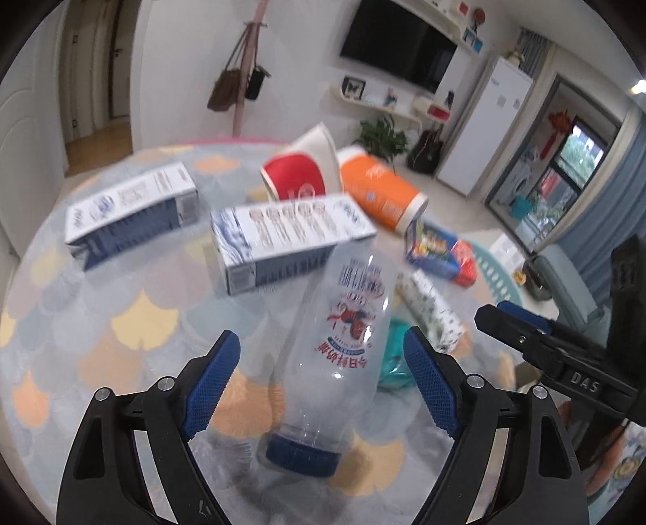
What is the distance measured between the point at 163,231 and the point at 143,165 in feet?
0.455

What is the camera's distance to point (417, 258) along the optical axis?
0.778 feet

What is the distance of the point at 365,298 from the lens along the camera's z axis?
0.475 feet

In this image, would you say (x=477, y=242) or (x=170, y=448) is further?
(x=477, y=242)

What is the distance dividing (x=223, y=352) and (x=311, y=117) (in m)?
1.881

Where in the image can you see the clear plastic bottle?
(344, 343)

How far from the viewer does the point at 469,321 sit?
0.222m

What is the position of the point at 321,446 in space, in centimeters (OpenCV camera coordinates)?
(-0.1, 8.5, 9.6)

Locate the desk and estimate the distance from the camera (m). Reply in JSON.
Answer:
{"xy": [120, 364], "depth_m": 0.114}

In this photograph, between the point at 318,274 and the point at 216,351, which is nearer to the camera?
the point at 216,351

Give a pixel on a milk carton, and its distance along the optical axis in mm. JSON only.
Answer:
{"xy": [282, 239], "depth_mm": 172}

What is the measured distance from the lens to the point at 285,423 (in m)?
0.106

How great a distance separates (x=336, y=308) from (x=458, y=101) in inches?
111.91

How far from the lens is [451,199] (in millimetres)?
2255

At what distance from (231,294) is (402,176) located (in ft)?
7.677

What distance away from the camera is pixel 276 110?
1.437m

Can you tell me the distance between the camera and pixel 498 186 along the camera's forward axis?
2356mm

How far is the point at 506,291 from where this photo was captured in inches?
18.29

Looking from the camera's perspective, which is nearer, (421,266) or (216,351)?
(216,351)

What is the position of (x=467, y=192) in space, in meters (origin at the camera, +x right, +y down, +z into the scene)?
(1.618, -0.838, 2.357)
